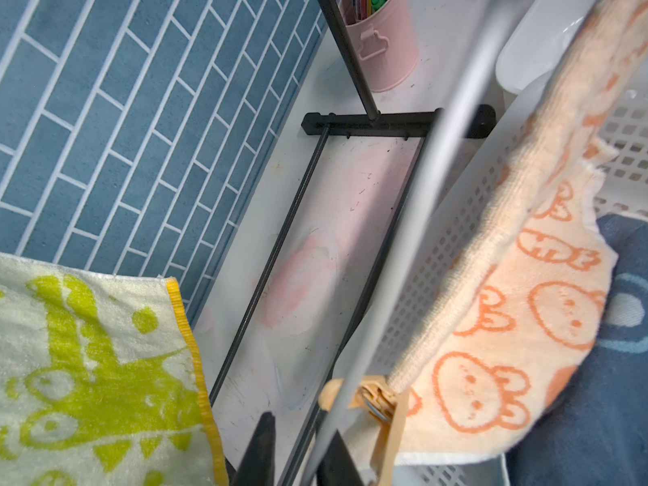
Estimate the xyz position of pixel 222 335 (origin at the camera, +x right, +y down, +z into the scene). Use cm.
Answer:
(-19.4, 16.4, 48.6)

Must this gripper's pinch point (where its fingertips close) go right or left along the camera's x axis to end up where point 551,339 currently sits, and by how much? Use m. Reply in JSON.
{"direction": "right", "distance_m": 0.162}

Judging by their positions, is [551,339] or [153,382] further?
[153,382]

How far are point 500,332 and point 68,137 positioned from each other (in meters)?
0.518

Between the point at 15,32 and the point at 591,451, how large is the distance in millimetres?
633

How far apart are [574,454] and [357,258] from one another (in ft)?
0.881

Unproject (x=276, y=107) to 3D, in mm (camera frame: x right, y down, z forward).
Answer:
(-108, -273, 599)

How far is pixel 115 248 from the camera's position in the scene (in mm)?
401

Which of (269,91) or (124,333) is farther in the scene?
(269,91)

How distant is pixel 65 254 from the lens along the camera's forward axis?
0.350 m

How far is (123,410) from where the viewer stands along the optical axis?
194mm

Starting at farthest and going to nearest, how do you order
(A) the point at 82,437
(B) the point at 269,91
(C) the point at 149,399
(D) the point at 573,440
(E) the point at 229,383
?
(B) the point at 269,91, (E) the point at 229,383, (C) the point at 149,399, (D) the point at 573,440, (A) the point at 82,437

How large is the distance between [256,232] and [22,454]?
0.416m

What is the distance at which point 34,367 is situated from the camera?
0.564ft

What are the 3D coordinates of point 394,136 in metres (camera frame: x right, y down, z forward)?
(0.103, -0.149, 0.440)

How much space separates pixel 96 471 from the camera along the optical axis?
156 millimetres

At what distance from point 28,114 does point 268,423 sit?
45.5 cm

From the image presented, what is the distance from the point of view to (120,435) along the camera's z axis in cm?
17.9

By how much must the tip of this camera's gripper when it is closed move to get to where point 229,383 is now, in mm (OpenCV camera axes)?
(-152, 170, 348)

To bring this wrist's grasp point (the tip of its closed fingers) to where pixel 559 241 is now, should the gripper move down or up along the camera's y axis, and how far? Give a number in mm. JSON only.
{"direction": "up", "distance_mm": 56}

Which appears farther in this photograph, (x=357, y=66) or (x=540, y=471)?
(x=357, y=66)

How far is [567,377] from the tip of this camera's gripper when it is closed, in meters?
0.201

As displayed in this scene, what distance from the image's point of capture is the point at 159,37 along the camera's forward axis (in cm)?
40.3

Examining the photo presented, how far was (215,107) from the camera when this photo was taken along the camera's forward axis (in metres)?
0.494

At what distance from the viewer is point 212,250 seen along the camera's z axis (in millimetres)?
544

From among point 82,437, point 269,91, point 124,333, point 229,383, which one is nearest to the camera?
point 82,437

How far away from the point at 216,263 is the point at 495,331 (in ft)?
1.645
